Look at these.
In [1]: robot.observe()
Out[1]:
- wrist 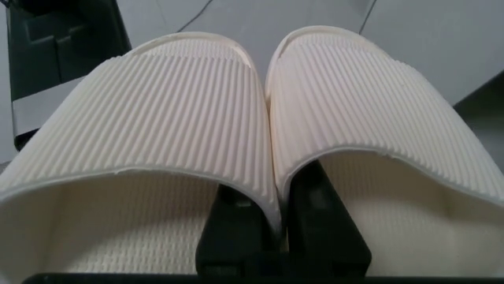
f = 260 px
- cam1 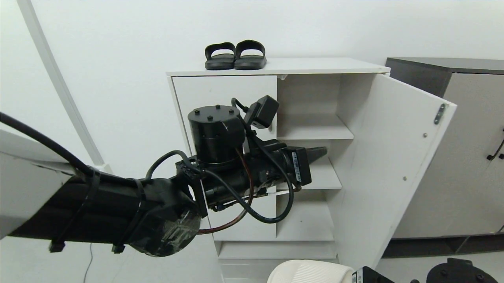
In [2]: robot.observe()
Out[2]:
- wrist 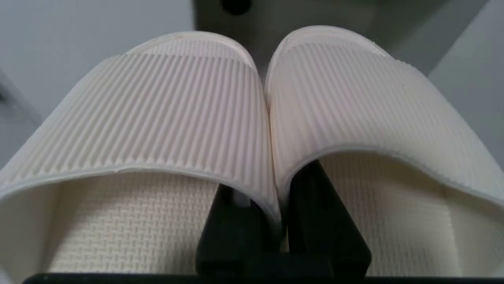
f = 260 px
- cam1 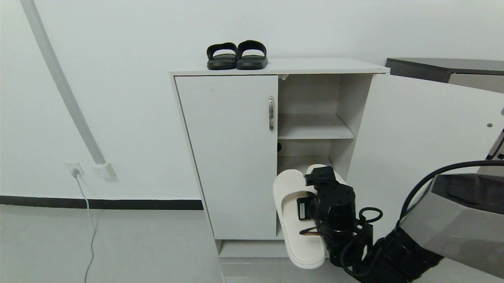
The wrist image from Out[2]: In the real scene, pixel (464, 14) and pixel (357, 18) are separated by 9 cm, point to point.
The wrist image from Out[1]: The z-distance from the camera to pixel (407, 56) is 54 cm.
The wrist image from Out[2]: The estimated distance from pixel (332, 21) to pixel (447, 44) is 12 cm.
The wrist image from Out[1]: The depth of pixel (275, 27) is 90 cm.
